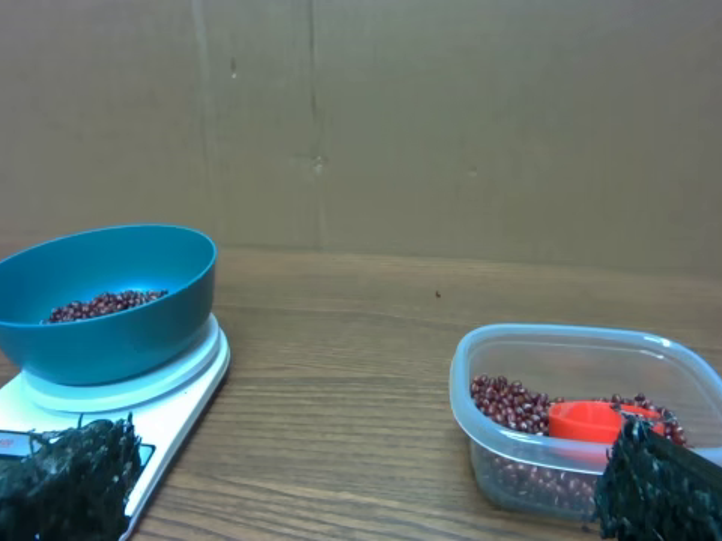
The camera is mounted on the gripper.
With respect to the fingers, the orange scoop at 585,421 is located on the right.
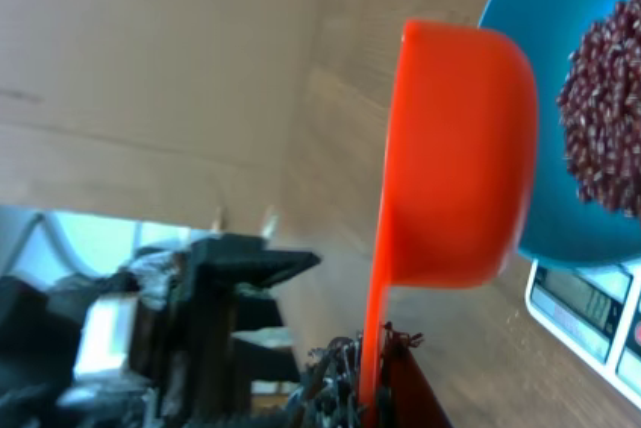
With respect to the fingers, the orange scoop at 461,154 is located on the right.
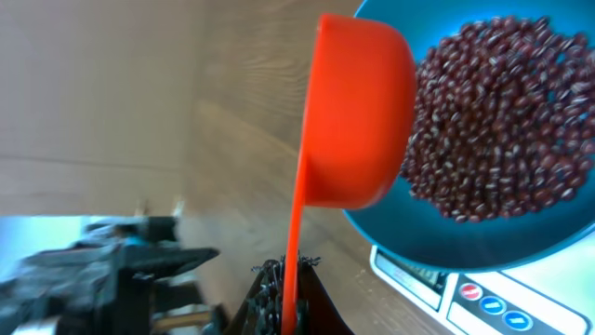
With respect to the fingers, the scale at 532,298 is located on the right.
